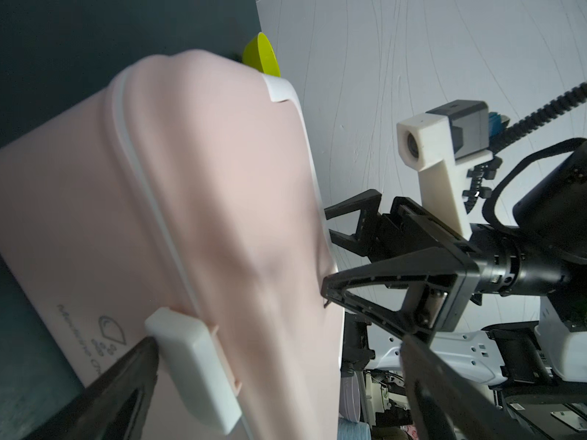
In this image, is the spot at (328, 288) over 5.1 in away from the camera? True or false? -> true
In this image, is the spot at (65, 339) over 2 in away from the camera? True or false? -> true
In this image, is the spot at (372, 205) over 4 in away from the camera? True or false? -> true
